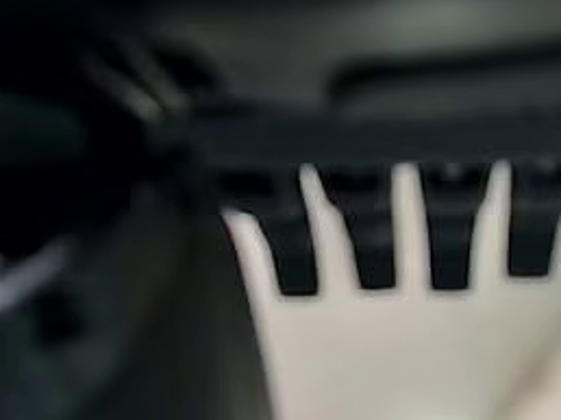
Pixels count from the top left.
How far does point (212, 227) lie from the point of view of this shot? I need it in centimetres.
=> 8.4
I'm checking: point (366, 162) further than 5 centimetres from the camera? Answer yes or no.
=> yes
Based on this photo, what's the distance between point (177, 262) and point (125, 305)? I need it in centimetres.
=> 0.8
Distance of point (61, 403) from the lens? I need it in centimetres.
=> 7.2
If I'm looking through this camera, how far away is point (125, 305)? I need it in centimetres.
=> 7.3
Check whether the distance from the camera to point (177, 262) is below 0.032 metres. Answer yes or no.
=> no
